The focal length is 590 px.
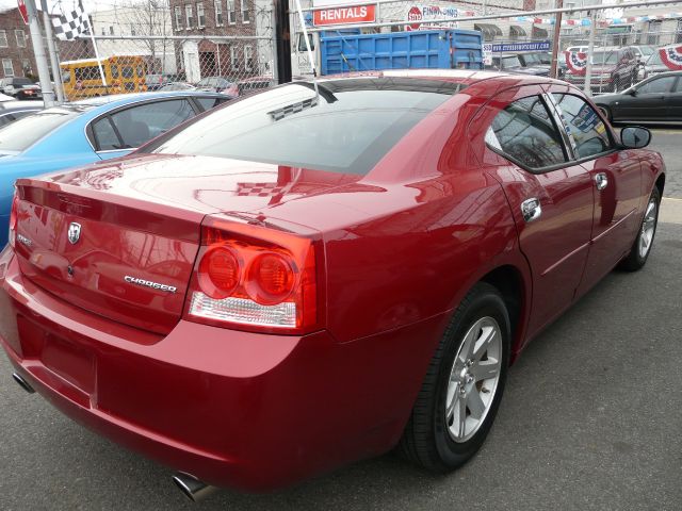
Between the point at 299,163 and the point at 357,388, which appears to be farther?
the point at 299,163

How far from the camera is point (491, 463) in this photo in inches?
95.0

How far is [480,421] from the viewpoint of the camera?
2.44 metres

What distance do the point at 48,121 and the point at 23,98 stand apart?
2312cm

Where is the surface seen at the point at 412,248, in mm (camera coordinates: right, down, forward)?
(229, -22, 1891)

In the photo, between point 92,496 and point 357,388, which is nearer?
point 357,388

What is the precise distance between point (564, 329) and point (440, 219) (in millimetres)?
2013

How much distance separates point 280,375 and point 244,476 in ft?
1.09

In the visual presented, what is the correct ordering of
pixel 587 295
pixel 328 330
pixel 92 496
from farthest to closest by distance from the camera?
pixel 587 295 > pixel 92 496 > pixel 328 330

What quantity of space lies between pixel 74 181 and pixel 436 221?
4.16 feet

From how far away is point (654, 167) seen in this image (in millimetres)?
4324

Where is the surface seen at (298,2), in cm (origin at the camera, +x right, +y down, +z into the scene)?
(-38, -228, 534)

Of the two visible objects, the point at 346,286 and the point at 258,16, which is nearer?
the point at 346,286

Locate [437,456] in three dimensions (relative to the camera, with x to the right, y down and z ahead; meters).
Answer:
(0.36, 0.75, 2.21)

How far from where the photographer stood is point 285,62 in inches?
271

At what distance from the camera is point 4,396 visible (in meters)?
2.98

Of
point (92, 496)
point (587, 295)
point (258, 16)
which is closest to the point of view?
point (92, 496)

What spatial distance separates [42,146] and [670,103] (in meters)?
13.8

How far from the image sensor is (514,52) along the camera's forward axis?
80.6ft

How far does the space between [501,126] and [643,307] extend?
2.11 m

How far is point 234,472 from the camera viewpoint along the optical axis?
5.46 ft

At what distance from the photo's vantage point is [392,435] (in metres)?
2.00

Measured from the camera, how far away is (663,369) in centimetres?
317
